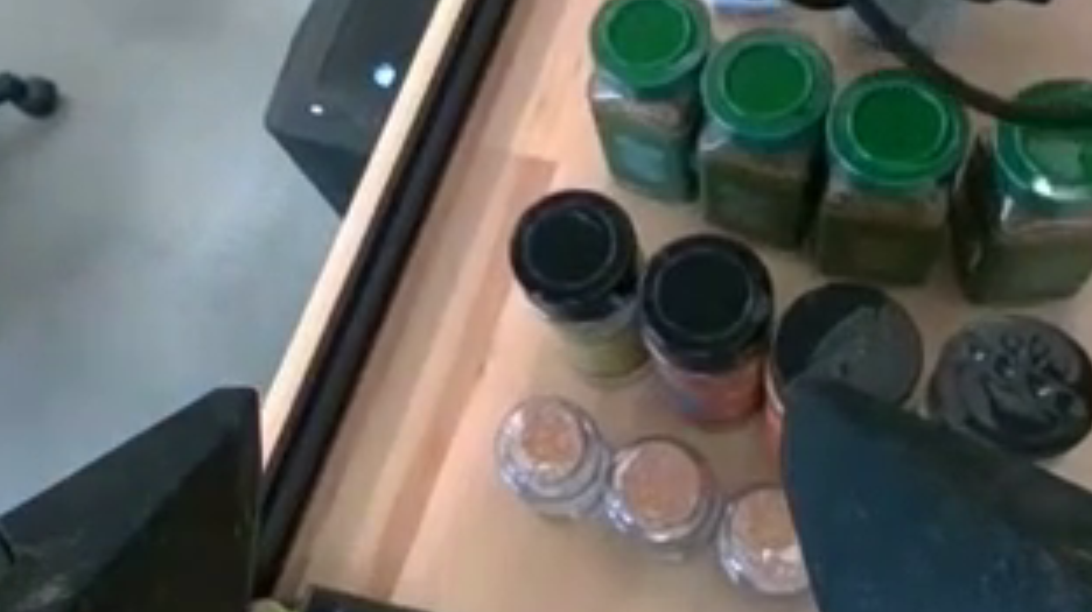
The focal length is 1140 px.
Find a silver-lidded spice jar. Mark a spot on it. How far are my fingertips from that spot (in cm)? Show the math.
Where the fingertips would meet: at (514, 431), depth ≈ 11.0 cm
Silver-lidded spice jar: at (554, 452), depth ≈ 40.9 cm
Ahead = object depth - fingertip depth = 40.9 - 11.0 = 29.9 cm
Right of the fingertips ≈ 4.2 cm
Down from the fingertips ≈ 6.0 cm
Straight-line distance = sqrt(ahead^2 + right^2 + down^2) = sqrt(29.9^2 + 4.2^2 + 6.0^2) = 30.8 cm
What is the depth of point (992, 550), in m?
0.072
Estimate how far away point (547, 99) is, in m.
0.588
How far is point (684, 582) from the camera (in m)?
0.435
